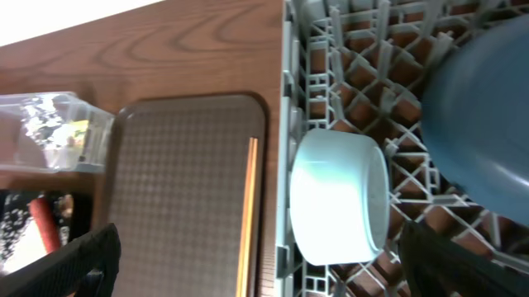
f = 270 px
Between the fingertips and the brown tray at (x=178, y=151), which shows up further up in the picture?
The brown tray at (x=178, y=151).

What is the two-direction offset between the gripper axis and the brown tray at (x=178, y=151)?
14.0 centimetres to the left; 12.1 centimetres down.

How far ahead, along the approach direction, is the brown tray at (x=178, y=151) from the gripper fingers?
Roughly 33.0 centimetres.

